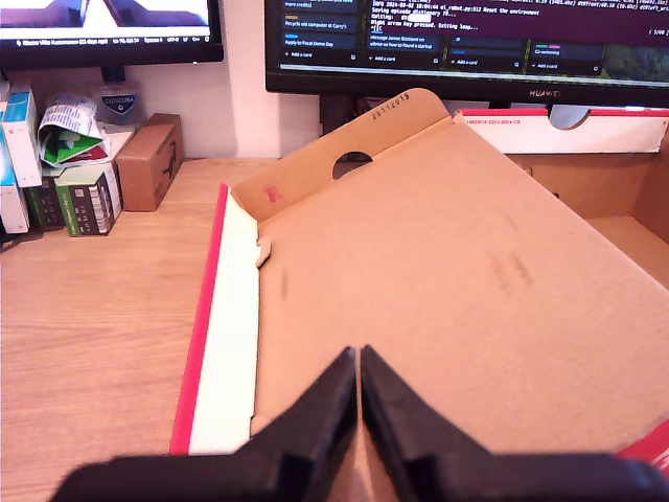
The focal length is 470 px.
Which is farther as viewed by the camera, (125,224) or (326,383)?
(125,224)

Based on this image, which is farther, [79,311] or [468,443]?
[79,311]

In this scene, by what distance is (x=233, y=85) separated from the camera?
0.571 meters

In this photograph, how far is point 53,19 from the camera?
1.383ft

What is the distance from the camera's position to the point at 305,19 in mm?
442

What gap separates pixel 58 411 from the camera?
0.875 ft

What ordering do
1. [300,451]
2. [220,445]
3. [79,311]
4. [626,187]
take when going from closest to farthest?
[300,451], [220,445], [79,311], [626,187]

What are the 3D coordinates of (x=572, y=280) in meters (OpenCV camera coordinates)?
(0.106, 0.009, 0.223)

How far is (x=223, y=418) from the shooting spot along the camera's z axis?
242 millimetres

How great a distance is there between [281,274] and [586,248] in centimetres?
21.2

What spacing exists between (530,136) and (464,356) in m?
0.289

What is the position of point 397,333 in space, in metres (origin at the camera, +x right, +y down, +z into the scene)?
(0.028, 0.040, 0.258)

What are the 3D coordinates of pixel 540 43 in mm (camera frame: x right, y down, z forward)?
(186, -209, 456)

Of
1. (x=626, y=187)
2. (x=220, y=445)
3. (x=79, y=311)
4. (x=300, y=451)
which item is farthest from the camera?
(x=626, y=187)

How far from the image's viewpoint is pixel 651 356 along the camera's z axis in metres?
0.180

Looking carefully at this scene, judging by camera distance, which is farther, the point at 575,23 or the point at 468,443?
the point at 575,23

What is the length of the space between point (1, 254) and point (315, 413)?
41.4cm

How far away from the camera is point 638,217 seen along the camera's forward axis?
1.608 feet

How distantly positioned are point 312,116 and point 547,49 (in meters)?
0.276

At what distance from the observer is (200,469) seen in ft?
0.184

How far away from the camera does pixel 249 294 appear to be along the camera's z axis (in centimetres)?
34.0

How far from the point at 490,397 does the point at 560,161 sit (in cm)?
32.9

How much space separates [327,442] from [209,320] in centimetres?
21.6
